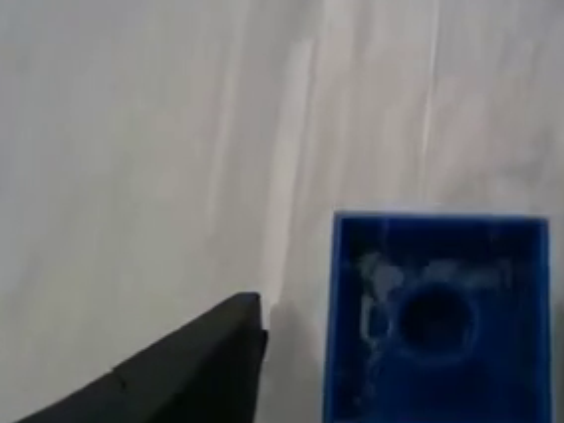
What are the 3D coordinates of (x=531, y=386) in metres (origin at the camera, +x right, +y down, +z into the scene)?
(0.036, 0.025, 0.089)

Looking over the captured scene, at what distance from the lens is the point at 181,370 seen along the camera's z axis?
7.8 cm

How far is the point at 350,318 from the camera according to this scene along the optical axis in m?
0.096

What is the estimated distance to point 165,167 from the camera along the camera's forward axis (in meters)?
0.131

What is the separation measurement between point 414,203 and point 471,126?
0.73 inches

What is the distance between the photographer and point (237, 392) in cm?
9.2

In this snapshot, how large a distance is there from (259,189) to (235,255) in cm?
1.3

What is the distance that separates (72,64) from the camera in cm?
14.1

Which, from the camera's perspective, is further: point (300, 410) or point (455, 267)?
point (300, 410)

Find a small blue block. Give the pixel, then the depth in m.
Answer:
(439, 326), 0.094 m

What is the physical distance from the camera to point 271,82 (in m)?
0.130

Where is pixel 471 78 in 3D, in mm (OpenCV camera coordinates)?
(37, -26, 122)

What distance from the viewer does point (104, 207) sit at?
132 mm

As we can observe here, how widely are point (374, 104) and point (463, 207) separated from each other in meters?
0.027

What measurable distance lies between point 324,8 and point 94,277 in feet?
0.232

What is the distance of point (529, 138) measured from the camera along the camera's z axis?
0.383ft

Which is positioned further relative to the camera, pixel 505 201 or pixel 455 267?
pixel 505 201

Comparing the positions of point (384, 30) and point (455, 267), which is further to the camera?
point (384, 30)
